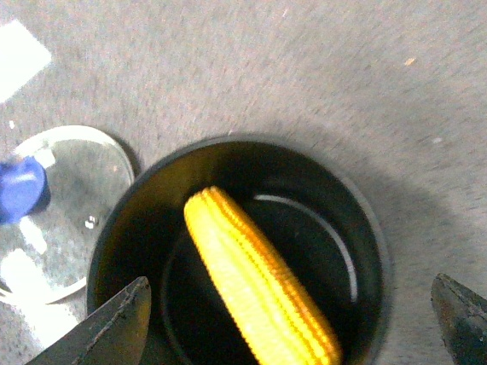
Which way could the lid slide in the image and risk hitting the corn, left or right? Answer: right
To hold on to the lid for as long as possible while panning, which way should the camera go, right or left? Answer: left
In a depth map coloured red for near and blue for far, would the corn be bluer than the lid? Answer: no
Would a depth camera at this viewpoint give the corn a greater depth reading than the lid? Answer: no
